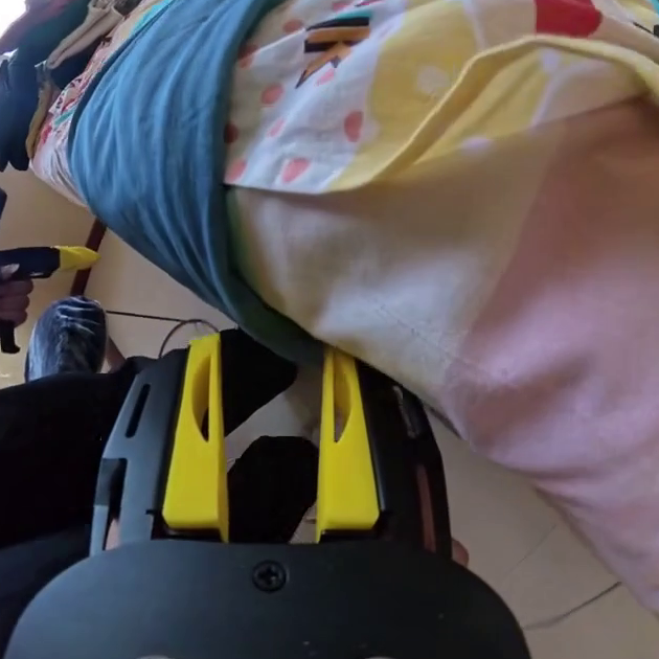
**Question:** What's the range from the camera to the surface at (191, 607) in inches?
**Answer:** 1.3 inches

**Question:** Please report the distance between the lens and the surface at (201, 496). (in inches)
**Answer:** 2.2 inches

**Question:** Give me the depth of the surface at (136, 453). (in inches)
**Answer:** 2.4 inches

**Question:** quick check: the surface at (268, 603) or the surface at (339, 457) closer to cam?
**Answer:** The surface at (268, 603)

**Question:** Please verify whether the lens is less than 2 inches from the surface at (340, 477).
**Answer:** No

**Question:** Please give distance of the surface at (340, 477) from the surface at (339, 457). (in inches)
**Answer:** 0.2 inches

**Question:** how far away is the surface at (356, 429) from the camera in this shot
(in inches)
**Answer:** 3.2 inches

